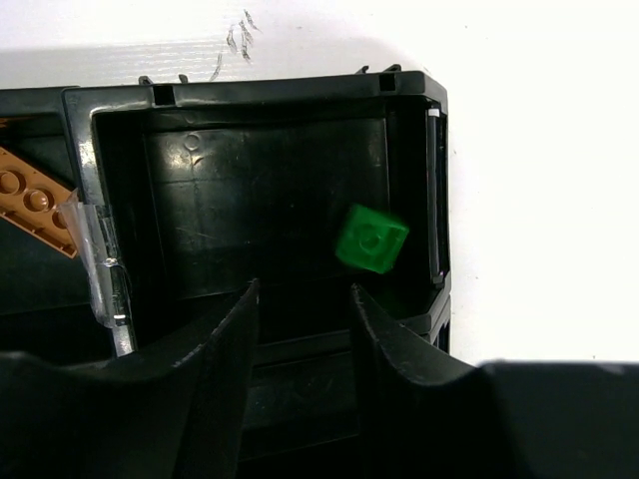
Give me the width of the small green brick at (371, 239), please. 0.035 metres
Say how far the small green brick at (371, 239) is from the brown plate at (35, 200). 0.185 metres
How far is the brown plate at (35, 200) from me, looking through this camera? 0.209 metres
